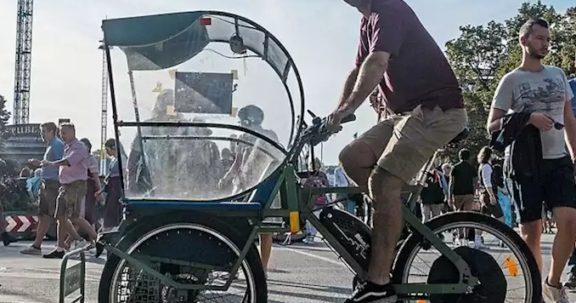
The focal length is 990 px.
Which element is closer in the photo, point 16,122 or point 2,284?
point 2,284

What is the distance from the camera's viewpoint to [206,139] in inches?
202

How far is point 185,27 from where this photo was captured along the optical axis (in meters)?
5.03

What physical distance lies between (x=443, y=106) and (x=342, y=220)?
756mm

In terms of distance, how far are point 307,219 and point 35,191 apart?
1750cm

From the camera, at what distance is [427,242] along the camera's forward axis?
4.97 metres

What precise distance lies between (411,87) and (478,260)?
0.91 meters

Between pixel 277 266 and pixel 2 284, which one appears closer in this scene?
pixel 2 284

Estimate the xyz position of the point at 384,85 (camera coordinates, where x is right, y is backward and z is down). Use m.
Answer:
(0.50, -5.19, -0.34)

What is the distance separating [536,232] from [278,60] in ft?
7.41

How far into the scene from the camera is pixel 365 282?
15.9ft

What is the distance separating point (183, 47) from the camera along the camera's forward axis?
5.18 meters

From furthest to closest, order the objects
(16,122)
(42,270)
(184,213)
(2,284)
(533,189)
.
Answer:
(16,122)
(42,270)
(2,284)
(533,189)
(184,213)

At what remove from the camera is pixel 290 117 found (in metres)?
5.24

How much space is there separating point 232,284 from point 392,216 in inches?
33.4

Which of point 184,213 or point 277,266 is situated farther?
point 277,266

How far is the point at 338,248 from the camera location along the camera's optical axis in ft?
16.3

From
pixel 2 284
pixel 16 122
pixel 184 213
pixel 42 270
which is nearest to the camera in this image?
pixel 184 213

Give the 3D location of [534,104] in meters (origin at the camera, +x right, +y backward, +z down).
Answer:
(1.63, -6.68, -0.31)

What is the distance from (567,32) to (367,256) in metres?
49.2

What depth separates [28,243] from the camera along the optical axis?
16782 millimetres

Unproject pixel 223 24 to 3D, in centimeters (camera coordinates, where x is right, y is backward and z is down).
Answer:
(-33, -516, -66)

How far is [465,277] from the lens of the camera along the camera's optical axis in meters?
4.93
